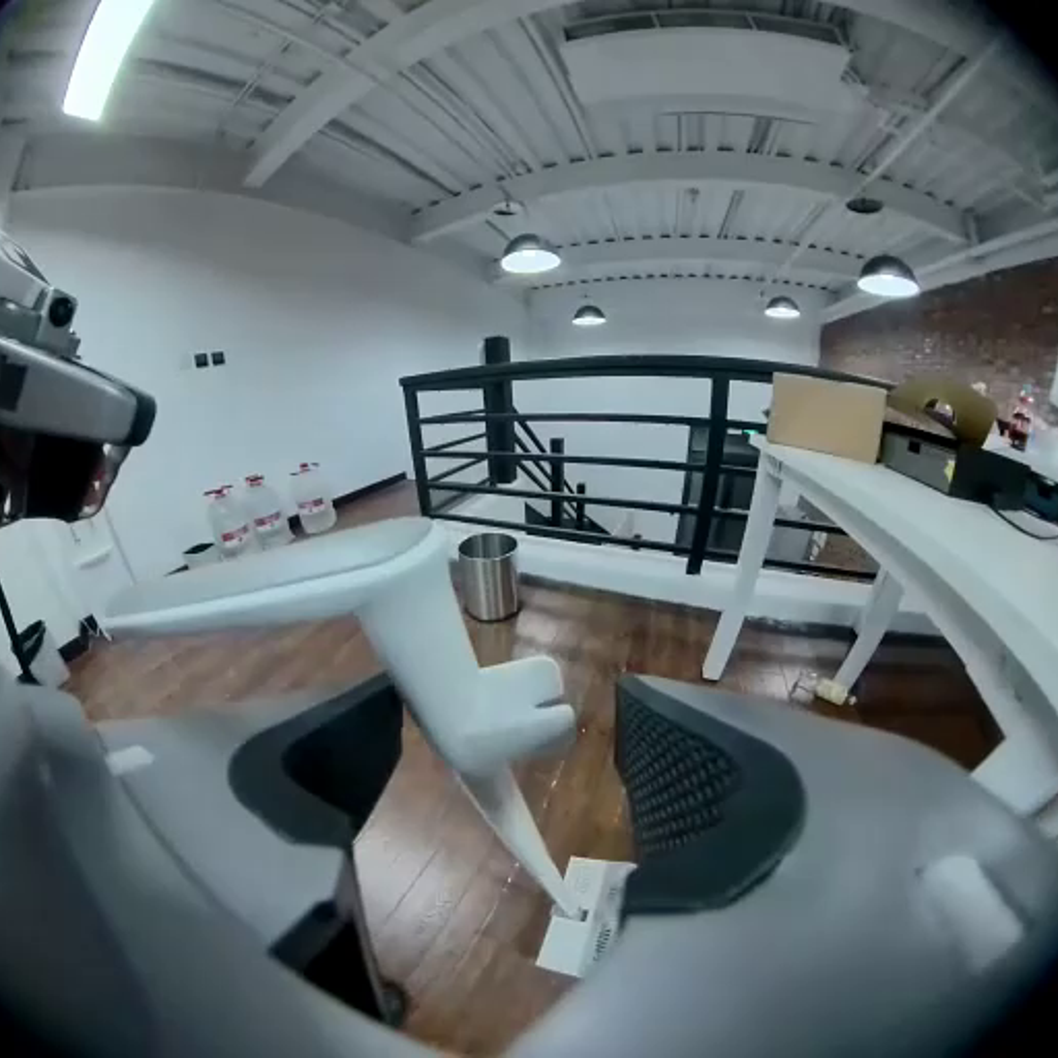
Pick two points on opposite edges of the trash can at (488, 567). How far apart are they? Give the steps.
Physical size ≈ 36.2 cm
Edges: (488, 534), (488, 620)
Apparent size = 620 - 534 = 86 px
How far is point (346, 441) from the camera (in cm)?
270.7
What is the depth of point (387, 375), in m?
2.981
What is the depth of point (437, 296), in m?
3.352
